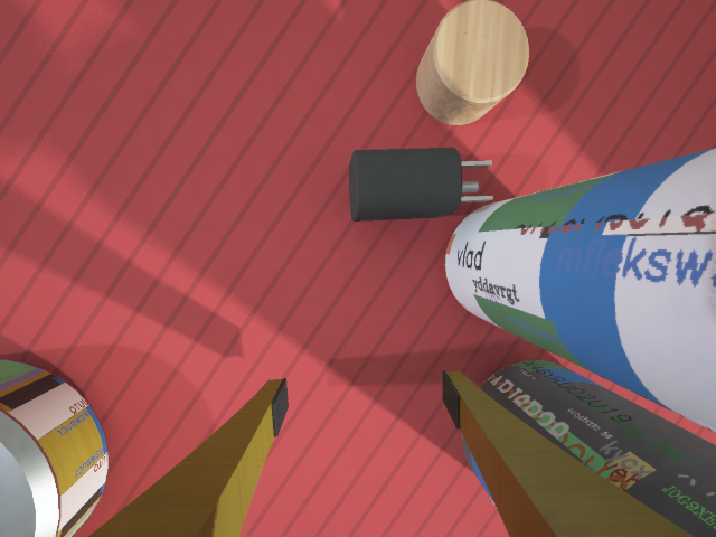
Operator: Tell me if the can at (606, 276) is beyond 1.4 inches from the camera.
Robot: yes
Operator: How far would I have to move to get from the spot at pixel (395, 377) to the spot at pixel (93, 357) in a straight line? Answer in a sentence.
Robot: Measured in 3D, the distance from the spot at pixel (395, 377) to the spot at pixel (93, 357) is 5.1 inches.
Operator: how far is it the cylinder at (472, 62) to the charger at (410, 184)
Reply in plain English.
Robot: Straight-line distance, the cylinder at (472, 62) to the charger at (410, 184): 2.1 inches.
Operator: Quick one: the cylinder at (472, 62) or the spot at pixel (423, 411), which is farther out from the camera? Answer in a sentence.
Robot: As for the spot at pixel (423, 411) and the cylinder at (472, 62), the farther away is the spot at pixel (423, 411).
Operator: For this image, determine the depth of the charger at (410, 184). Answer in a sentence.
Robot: The charger at (410, 184) has a depth from the camera of 4.5 inches.
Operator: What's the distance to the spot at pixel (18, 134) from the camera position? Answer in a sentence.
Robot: Seen from the camera, the spot at pixel (18, 134) lies at a depth of 5.3 inches.
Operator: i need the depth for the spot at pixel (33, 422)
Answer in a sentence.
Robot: From where the picture was taken, the spot at pixel (33, 422) is about 4.6 inches away.
